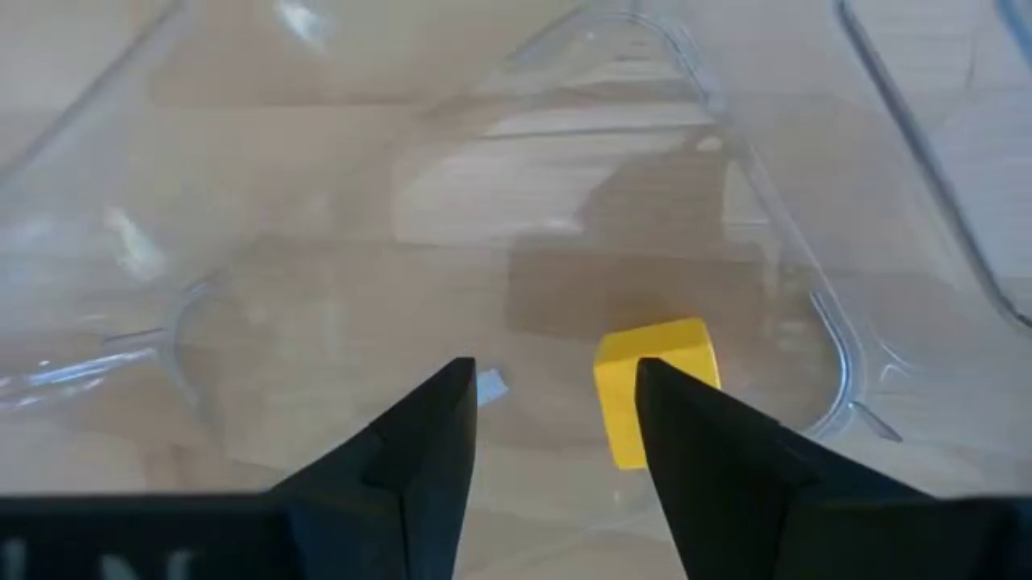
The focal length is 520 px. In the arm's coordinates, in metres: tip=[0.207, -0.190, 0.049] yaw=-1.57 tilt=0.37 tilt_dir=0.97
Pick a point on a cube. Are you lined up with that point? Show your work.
Cube: pixel (620, 400)
Where the gripper would land: (602, 321)
Error right in the image ~ 0.009 m
Error up in the image ~ -0.014 m
Image right, in the arm's axes = (cos(yaw), sin(yaw)) = (cos(-1.57), sin(-1.57)) = (0.001, -1.000)
Image up, in the arm's axes = (-sin(yaw), cos(yaw)) = (1.000, 0.001)
Move = error right * image right + error up * image up = 0.009 * (0.001, -1.000) + (-0.014) * (1.000, 0.001) = (-0.014, -0.009) m
Goal = tip + move = (0.207, -0.190) + (-0.014, -0.009) = (0.193, -0.199) m
Distance to move = sqrt((-0.014)**2 + (-0.009)**2) = 0.017 m
Lined up (within 0.02 m)? 0.017 < 0.02, so yes
